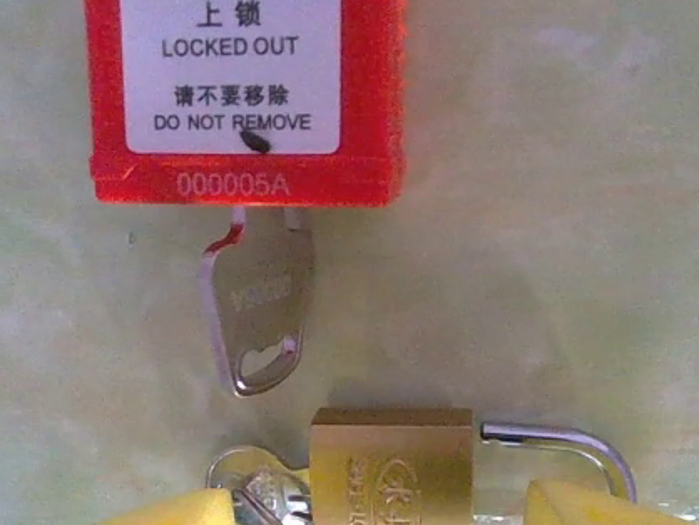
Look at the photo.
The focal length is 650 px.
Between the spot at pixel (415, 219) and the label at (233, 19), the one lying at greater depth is the spot at pixel (415, 219).
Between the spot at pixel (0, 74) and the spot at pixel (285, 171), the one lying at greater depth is the spot at pixel (0, 74).
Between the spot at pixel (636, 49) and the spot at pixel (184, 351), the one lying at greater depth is the spot at pixel (184, 351).
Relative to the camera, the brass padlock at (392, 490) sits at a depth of 96 mm.
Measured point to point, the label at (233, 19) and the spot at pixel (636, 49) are 55 mm apart.
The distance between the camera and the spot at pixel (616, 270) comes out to 95 mm.
